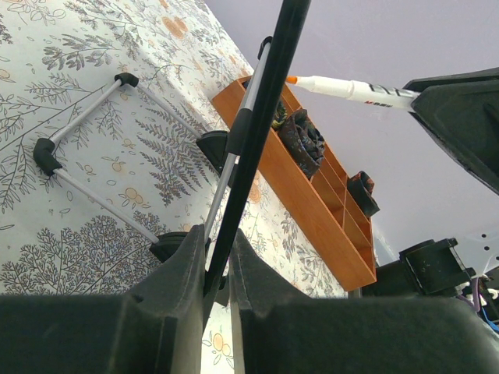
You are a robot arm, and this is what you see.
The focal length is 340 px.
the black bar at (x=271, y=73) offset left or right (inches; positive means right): +0.6
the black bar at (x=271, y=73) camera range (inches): 3.5
